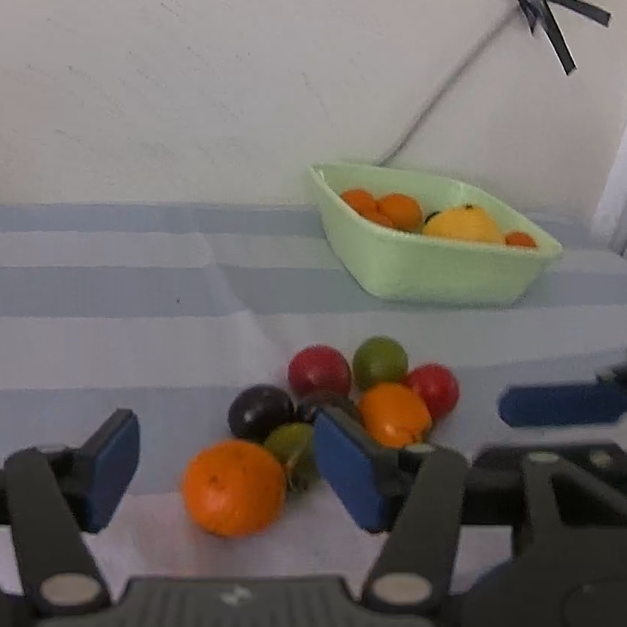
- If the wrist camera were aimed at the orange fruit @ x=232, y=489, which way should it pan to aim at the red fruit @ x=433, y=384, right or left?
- Right
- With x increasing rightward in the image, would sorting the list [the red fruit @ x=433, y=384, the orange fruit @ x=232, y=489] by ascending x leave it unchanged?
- No
